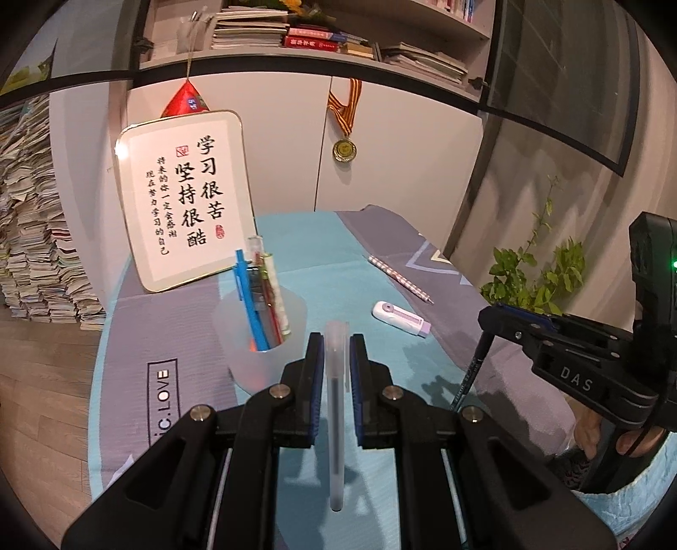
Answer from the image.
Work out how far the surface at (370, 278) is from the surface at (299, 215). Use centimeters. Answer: 22.7
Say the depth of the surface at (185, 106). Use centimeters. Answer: 37.8
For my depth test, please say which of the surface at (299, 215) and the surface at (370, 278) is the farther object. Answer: surface at (299, 215)
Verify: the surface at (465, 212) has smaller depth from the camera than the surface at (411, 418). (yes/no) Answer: No
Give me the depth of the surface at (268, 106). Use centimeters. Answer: 50.3
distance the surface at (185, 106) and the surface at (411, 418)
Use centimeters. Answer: 60.4
